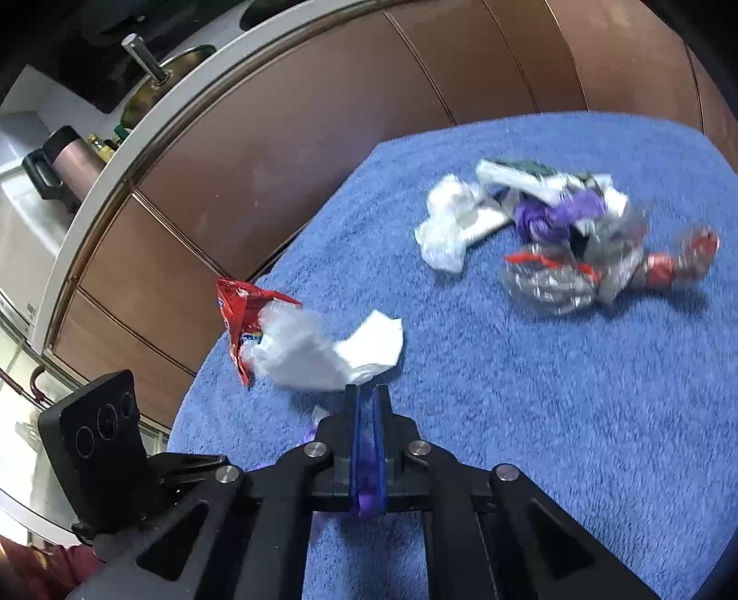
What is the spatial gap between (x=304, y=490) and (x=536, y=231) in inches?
6.96

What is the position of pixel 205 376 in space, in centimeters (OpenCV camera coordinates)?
(-19.9, 7.0, 31.1)

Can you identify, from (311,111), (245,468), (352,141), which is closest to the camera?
(245,468)

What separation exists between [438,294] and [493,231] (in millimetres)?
70

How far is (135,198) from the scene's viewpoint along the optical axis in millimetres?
349

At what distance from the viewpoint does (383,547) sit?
11.0cm

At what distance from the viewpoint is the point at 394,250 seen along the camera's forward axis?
0.25 meters

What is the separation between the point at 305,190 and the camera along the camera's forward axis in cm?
47.5

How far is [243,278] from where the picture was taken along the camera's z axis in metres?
0.53

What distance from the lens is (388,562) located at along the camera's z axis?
0.10 m

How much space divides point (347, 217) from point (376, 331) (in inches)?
8.03

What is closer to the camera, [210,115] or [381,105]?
[210,115]

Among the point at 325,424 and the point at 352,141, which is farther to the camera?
the point at 352,141

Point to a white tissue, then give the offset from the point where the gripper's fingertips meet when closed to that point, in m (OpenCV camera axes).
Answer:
(323, 351), offset (-0.022, -0.021, 0.017)

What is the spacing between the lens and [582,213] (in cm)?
10.7

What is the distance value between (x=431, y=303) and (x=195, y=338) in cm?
56.5

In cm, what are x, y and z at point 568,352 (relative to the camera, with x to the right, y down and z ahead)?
(10.5, 1.6, 11.8)

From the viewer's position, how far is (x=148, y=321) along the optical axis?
489mm
